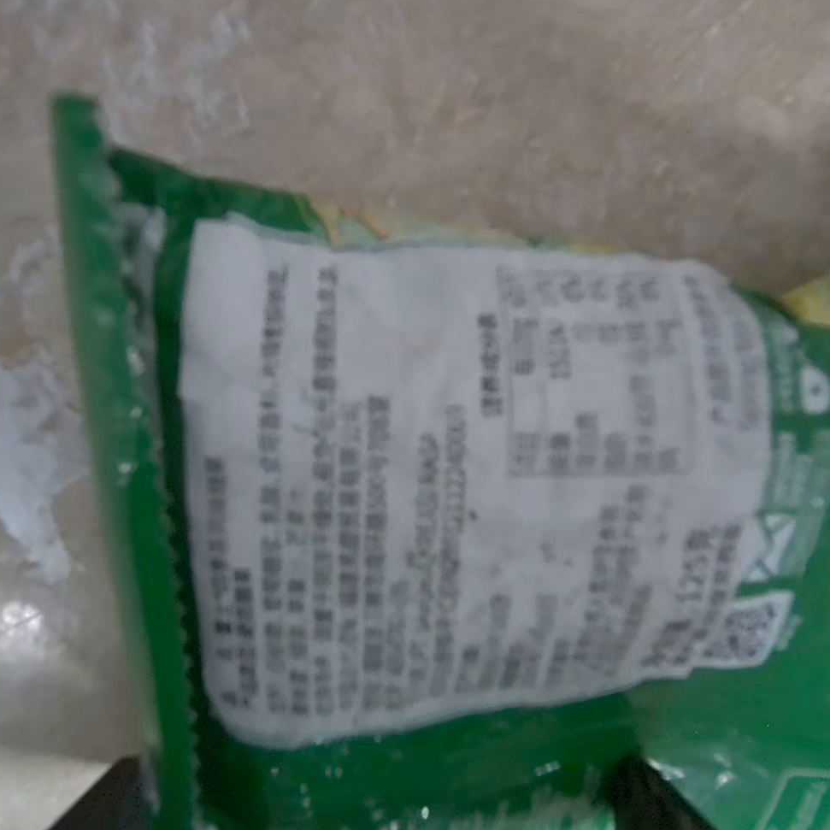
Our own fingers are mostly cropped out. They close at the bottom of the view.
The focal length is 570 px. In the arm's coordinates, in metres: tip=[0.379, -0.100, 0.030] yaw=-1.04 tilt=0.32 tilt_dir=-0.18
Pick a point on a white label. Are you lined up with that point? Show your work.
White label: at (478, 430)
Going straight down, the gripper lands at: (375, 795)
Offset right in the image ~ 0.005 m
Offset up in the image ~ 0.061 m
Image right, in the arm's axes = (cos(yaw), sin(yaw)) = (cos(-1.04), sin(-1.04)) = (0.506, -0.862)
Image up, in the arm's axes = (-sin(yaw), cos(yaw)) = (0.862, 0.506)
Move = offset right * image right + offset up * image up = 0.005 * (0.506, -0.862) + 0.061 * (0.862, 0.506) = (0.055, 0.027) m
New position = tip + move = (0.379, -0.100) + (0.055, 0.027) = (0.434, -0.073) m
Distance to move = sqrt(0.055**2 + 0.027**2) = 0.061 m
Lined up (within 0.02 m)? 0.061 >= 0.02, so no
